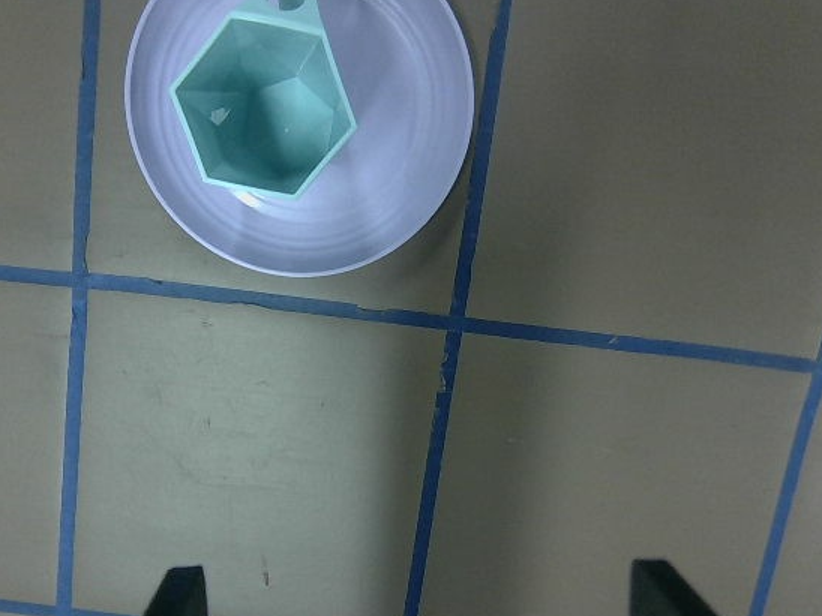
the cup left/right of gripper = left
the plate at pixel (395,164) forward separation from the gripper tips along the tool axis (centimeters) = 28
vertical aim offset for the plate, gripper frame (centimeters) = 13 up
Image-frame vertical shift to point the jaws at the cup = up
